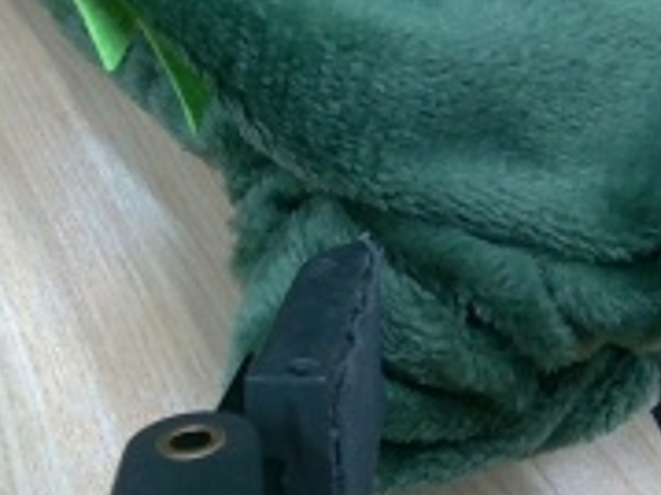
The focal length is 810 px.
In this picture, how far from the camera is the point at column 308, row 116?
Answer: The point at column 308, row 116 sits about 10.9 centimeters away.
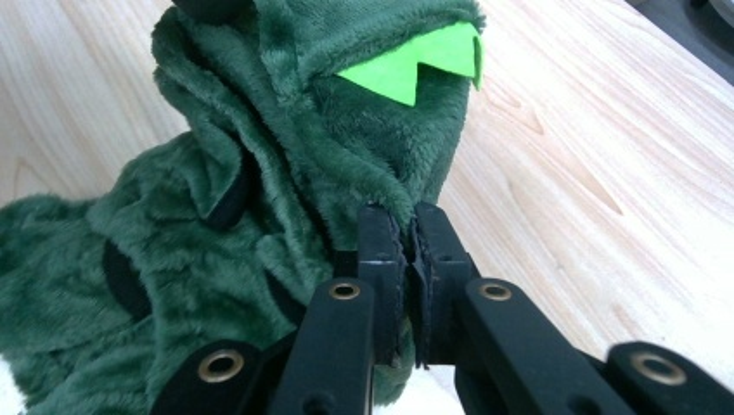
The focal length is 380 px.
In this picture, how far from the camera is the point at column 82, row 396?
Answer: The point at column 82, row 396 sits about 13.9 centimeters away.
